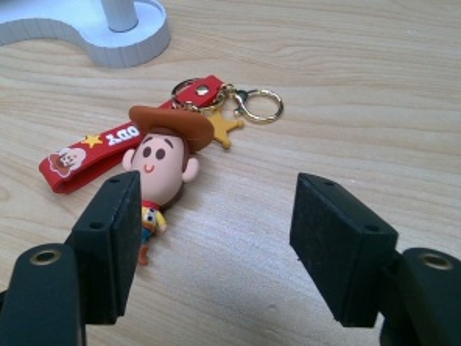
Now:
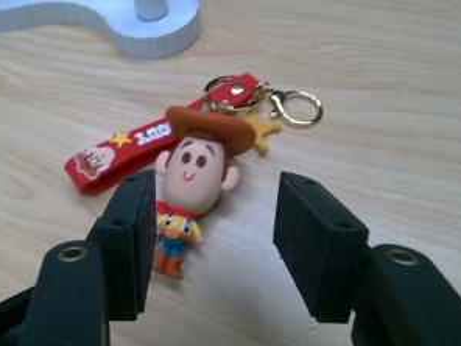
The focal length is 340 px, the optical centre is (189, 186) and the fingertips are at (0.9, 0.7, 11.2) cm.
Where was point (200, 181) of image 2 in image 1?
[161, 173]
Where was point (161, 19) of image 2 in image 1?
[131, 30]
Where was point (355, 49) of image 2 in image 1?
[315, 49]
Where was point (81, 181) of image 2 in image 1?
[54, 179]
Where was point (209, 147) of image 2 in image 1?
[168, 141]
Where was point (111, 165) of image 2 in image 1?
[82, 164]
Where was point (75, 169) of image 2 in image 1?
[48, 168]
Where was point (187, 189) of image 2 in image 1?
[149, 181]
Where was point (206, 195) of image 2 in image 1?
[167, 186]
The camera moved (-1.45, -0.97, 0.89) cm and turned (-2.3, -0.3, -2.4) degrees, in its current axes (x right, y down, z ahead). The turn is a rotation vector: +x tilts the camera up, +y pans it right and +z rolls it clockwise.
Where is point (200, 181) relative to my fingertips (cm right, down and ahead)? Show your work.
Same point in image 1: (161, 173)
Lens distortion: small
Without the rotation = (161, 173) rotated by (2.3, 0.3, 2.4) degrees = (164, 158)
Shift in x = 164 − 200 = -36 px
Pixels from centre = 164 − 189 = -25 px
Depth = (focal length × move right − pixels from centre × move ahead) / shift = (340 × (-1.45) − (-25) × 0.89) / (-36) = (-493 − (-22.25)) / (-36) = -470.75 / (-36) = 13.1 cm
Right of the camera = (x − centre x) × depth / focal length = (200 − 189) × 13.1 / 340 = 0.4 cm
Down from the camera = (y − centre y) × depth / focal length = (181 − 186) × 13.1 / 340 = -0.2 cm
Offset = (right, down, depth) − fingertips = (0.4, -0.2, 13.1) − (0.9, 0.7, 11.2) = (-0.5, -0.9, 1.9) cm
Between the fingers? no
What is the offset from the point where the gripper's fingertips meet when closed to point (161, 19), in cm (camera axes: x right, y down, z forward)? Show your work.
Same point in image 1: (131, 30)
Lens distortion: small
Without the rotation = (131, 30) rotated by (2.3, 0.3, 2.4) degrees = (139, 11)
Shift in x = 139 − 161 = -22 px
Pixels from centre = 139 − 189 = -50 px
Depth = (focal length × move right − pixels from centre × move ahead) / shift = (340 × (-1.45) − (-50) × 0.89) / (-22) = (-493 − (-44.5)) / (-22) = -448.5 / (-22) = 20.4 cm
Right of the camera = (x − centre x) × depth / focal length = (161 − 189) × 20.4 / 340 = -1.7 cm
Down from the camera = (y − centre y) × depth / focal length = (19 − 186) × 20.4 / 340 = -10.0 cm
Offset = (right, down, depth) − fingertips = (-1.7, -10.0, 20.4) − (0.9, 0.7, 11.2) = (-2.6, -10.7, 9.2) cm
Between the fingers? no
